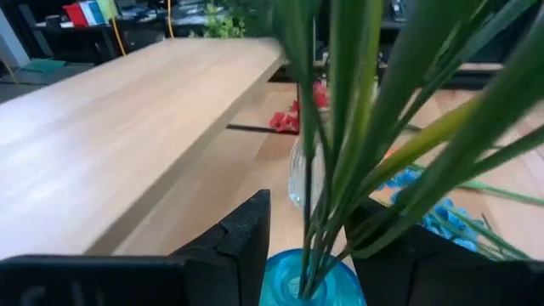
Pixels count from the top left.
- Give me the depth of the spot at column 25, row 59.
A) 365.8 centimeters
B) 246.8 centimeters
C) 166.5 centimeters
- A
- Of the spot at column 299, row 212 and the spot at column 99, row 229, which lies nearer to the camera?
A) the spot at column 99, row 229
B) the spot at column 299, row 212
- A
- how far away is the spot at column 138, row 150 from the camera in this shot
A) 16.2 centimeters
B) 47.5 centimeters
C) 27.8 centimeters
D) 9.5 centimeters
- A
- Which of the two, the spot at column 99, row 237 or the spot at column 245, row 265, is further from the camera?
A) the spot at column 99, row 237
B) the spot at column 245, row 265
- A
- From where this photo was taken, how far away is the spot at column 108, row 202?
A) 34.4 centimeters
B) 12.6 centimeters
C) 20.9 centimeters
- B
